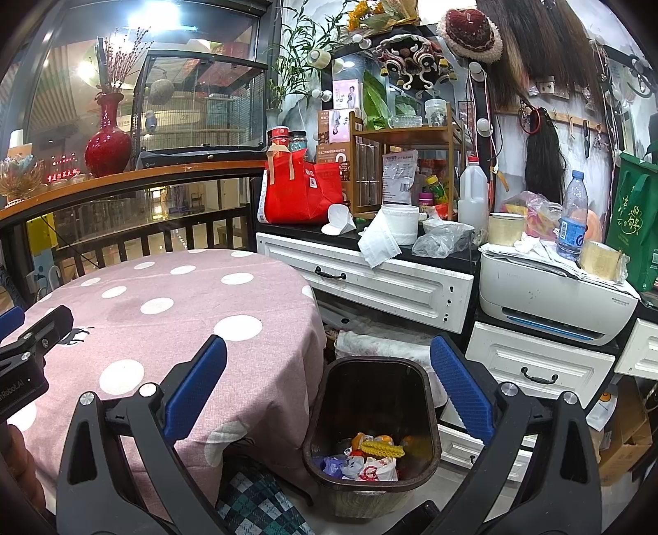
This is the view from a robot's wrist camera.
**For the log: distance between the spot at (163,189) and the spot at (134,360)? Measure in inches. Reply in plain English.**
The distance of the spot at (163,189) from the spot at (134,360) is about 49.6 inches.

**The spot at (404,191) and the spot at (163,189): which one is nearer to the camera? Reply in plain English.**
Comparing how far the spot at (404,191) and the spot at (163,189) are from the camera, the nearer is the spot at (404,191).

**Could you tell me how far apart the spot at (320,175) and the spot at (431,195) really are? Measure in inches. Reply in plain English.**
The 3D distance between the spot at (320,175) and the spot at (431,195) comes to 15.2 inches.

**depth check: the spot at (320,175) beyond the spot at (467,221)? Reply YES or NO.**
YES

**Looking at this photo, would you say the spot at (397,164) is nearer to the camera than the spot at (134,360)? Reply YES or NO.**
NO

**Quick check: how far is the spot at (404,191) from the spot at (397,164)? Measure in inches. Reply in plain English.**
The distance from the spot at (404,191) to the spot at (397,164) is 4.0 inches.

